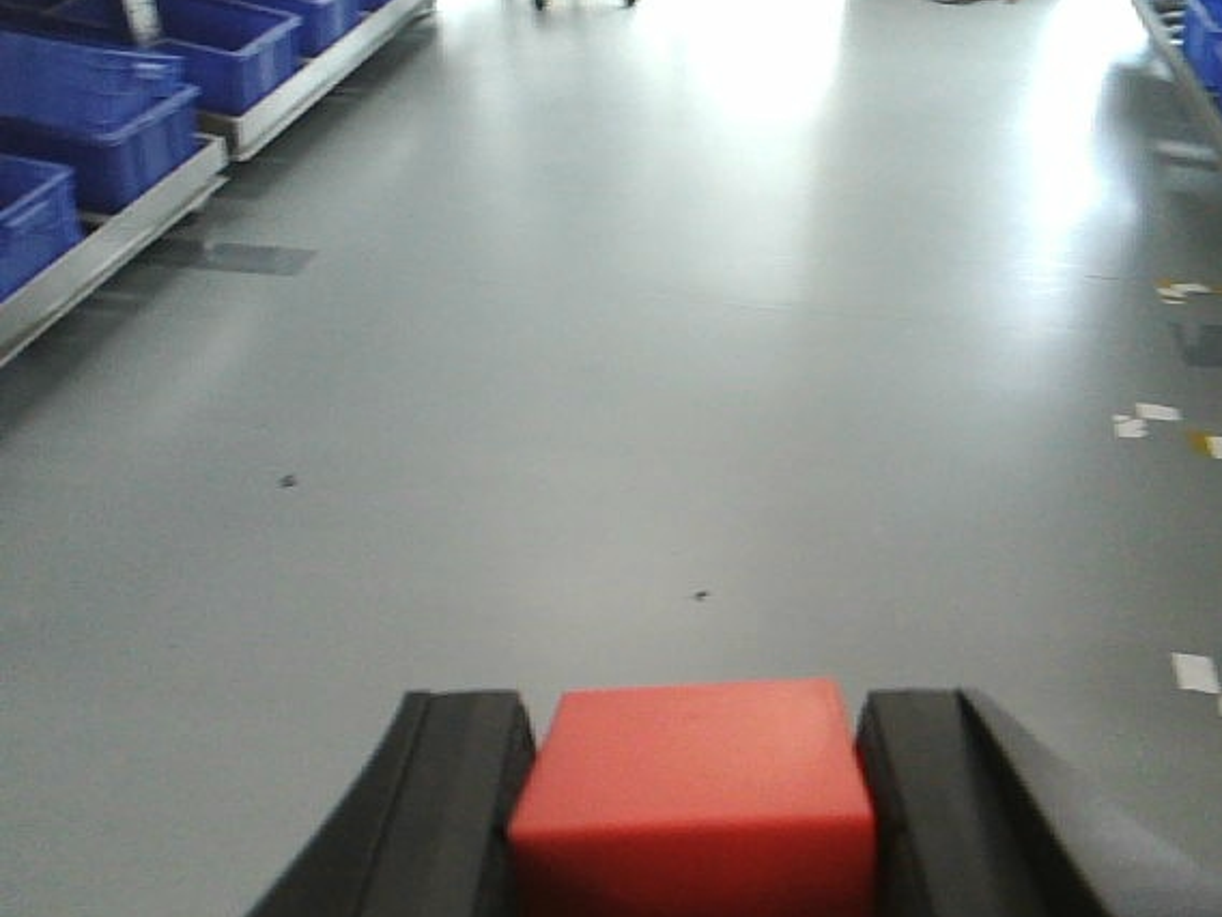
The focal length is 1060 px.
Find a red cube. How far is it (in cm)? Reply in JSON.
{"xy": [695, 821], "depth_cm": 9.9}
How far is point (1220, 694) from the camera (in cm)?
145.6
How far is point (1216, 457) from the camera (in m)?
1.88
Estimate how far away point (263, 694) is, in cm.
145.2
